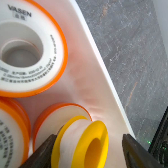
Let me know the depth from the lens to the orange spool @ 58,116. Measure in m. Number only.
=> 0.099
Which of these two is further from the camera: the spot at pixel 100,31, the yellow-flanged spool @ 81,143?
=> spot at pixel 100,31
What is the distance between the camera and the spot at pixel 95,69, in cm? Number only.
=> 9.5
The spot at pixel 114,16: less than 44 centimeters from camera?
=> Yes.
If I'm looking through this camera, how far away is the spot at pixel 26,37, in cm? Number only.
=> 7.8
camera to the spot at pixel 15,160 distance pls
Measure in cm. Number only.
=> 6.7
